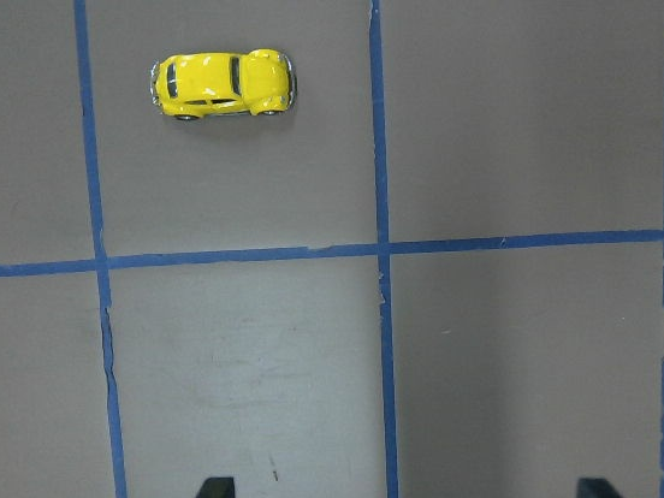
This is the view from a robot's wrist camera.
Prompt: What's the biggest dimension of the yellow beetle car at (193, 87)? Answer in inches.
Response: 4 inches

